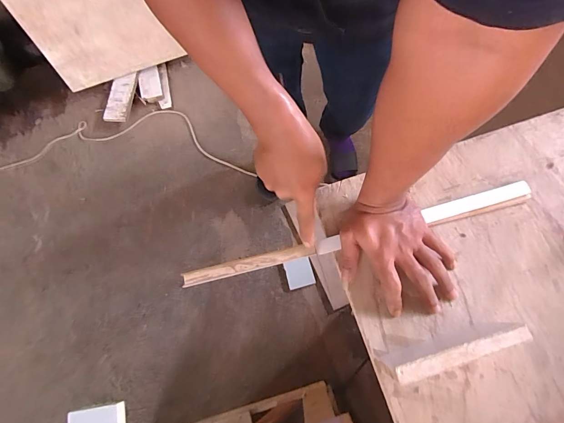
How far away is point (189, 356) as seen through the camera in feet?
3.547

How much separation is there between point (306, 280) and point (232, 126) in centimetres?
70.8

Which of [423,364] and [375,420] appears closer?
[423,364]

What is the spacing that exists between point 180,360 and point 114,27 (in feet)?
3.978

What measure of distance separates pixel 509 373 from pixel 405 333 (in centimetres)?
12.7

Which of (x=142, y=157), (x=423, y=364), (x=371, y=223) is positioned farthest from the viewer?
(x=142, y=157)

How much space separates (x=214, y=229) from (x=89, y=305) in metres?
0.505

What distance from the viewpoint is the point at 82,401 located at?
104.3 centimetres

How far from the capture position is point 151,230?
4.067 feet

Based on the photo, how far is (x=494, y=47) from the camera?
0.201 metres

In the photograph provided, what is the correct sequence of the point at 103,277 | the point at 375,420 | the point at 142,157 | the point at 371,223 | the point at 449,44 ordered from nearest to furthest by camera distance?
the point at 449,44 → the point at 371,223 → the point at 375,420 → the point at 103,277 → the point at 142,157

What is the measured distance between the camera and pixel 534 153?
1.582 feet

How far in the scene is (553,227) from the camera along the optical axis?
44.7 cm

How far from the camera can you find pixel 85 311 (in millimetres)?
1142

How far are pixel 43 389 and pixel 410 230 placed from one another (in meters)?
1.279

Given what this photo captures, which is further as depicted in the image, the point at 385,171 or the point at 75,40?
the point at 75,40

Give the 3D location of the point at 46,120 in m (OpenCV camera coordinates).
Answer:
(-0.967, -0.375, 1.343)

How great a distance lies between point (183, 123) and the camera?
1346mm

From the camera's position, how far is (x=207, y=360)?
3.527 ft

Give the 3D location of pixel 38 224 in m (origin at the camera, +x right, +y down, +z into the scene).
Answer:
(-0.922, 0.049, 1.240)

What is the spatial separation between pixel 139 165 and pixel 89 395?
2.685 feet

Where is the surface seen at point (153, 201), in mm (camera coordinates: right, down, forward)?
(-495, -38, 1265)
